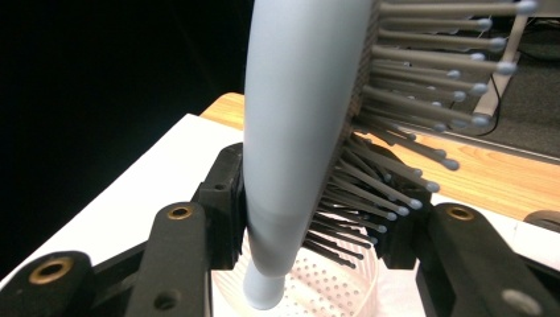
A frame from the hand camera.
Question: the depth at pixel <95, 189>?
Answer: 1.035 metres

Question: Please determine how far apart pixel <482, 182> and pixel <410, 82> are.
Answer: 0.323 metres

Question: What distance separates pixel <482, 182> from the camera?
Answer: 0.319 metres

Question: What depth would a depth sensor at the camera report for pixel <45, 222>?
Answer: 0.935 metres

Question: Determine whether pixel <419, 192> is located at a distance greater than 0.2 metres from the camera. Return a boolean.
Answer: false

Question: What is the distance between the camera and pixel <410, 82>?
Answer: 0.067 metres

